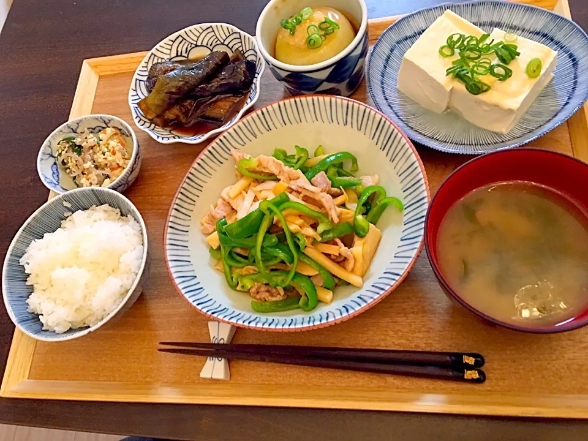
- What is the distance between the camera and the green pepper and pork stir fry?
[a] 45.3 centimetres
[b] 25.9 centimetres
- [a]
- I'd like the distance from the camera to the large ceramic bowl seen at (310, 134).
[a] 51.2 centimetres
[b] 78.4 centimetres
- [a]
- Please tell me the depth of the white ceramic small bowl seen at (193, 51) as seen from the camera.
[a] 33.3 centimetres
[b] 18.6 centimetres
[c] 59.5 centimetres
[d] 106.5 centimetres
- [c]
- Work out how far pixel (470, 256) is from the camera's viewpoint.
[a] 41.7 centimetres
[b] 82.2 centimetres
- [a]
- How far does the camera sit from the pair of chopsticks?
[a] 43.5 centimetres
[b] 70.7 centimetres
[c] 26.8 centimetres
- [a]
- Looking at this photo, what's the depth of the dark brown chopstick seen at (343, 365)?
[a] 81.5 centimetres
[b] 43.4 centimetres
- [b]
